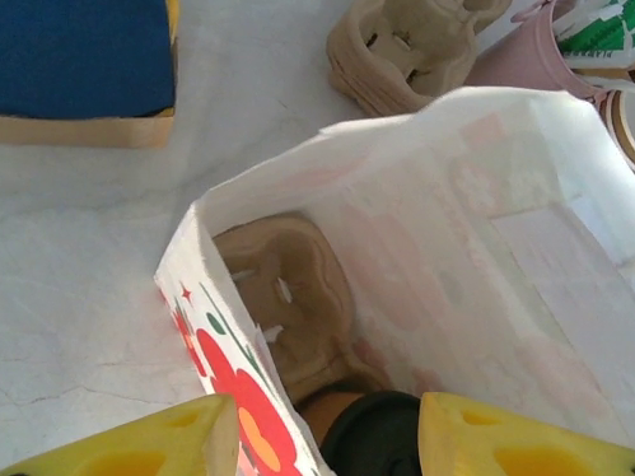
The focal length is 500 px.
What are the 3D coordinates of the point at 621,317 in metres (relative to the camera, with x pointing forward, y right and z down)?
(0.183, 0.113, 0.029)

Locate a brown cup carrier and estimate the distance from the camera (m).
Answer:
(288, 306), 0.347 m

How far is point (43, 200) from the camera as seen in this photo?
13.02 inches

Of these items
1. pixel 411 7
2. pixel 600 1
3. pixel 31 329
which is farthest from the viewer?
pixel 411 7

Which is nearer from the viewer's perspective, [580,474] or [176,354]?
[580,474]

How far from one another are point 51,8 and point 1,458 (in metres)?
0.280

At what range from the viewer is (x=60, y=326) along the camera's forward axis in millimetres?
321

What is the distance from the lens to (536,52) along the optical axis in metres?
0.414

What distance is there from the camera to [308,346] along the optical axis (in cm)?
33.9

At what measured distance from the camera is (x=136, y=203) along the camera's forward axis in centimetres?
35.5

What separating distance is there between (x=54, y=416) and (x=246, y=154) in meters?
0.223

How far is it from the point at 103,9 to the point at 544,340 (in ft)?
1.095

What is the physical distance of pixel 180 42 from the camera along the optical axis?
390 mm

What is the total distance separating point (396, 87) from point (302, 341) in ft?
0.645

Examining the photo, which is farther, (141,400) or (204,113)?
(204,113)

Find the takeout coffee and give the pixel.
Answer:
[386,458]

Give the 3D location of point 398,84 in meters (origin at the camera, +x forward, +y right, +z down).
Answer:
(0.368, 0.060, -0.114)

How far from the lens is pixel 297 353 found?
0.339 metres

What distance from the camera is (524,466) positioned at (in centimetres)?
7.0
